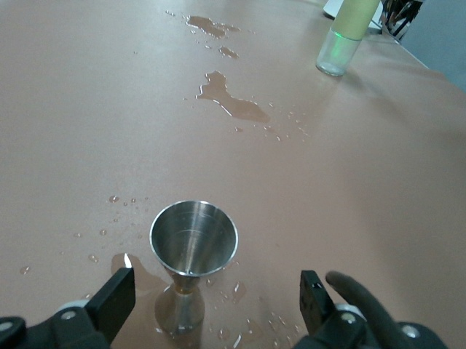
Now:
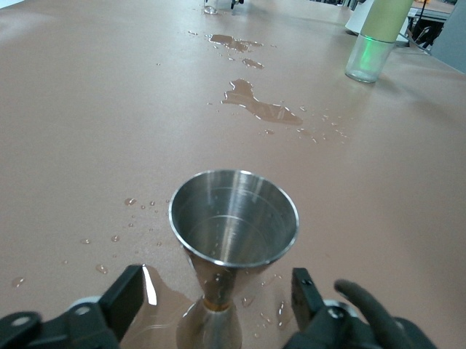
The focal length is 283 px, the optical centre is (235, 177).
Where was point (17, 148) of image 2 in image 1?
[5, 146]
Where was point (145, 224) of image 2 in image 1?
[127, 219]
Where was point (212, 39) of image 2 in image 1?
[189, 22]
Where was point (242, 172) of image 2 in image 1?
[201, 202]
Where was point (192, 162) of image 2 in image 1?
[168, 160]
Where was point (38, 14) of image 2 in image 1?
out of view
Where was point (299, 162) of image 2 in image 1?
[262, 160]
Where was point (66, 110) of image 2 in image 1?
[48, 106]
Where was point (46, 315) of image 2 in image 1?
[51, 296]
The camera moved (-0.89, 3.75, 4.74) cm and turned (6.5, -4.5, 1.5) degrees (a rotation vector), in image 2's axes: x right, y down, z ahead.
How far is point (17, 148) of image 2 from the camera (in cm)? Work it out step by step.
Same point in image 1: (5, 146)
Lens distortion: small
Without the rotation = (5, 146) rotated by (-6.5, 4.5, -1.5) degrees = (40, 184)
Disparity in y = 184 − 148 = 36 px
Pixels from centre = 184 − 177 = 7 px
Depth = (focal length × move down − pixels from centre × move ahead) ÷ disparity = (283 × 3.75 − 7 × 4.74) ÷ 36 = (1061.25 − 33.18) ÷ 36 = 1028.07 ÷ 36 = 28.6 cm
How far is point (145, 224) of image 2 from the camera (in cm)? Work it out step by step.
Same point in image 1: (127, 219)
Lens distortion: small
Without the rotation = (127, 219) rotated by (-6.5, 4.5, -1.5) degrees = (151, 254)
Disparity in y = 254 − 224 = 30 px
Pixels from centre = 254 − 177 = 77 px
Depth = (focal length × move down − pixels from centre × move ahead) ÷ disparity = (283 × 3.75 − 77 × 4.74) ÷ 30 = (1061.25 − 364.98) ÷ 30 = 696.27 ÷ 30 = 23.2 cm
